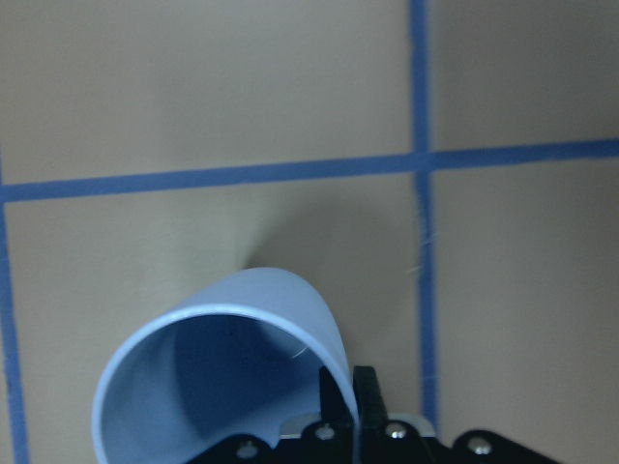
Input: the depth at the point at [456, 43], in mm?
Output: It's about 250mm away.
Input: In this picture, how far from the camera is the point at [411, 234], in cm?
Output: The depth is 25.9cm.
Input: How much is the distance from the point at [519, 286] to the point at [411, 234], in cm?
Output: It's about 7.0cm.
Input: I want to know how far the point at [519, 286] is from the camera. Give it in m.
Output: I'd say 0.259m.
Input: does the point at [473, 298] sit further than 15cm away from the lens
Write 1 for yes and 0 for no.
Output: 1
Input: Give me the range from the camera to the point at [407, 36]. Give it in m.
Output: Close to 0.250m.
